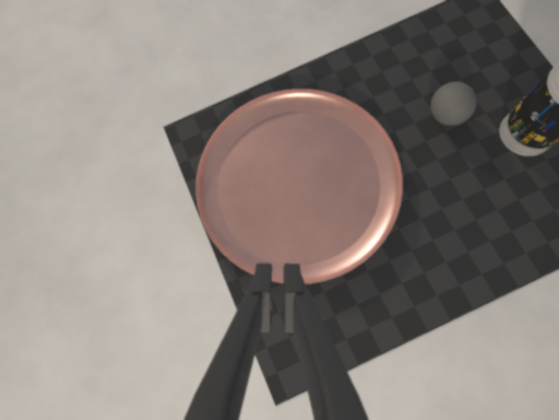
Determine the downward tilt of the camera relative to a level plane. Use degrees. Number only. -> 74
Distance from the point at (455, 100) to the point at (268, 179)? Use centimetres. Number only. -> 17.1
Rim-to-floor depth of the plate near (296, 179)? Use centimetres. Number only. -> 1.1
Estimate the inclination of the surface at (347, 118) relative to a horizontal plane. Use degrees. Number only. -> 20
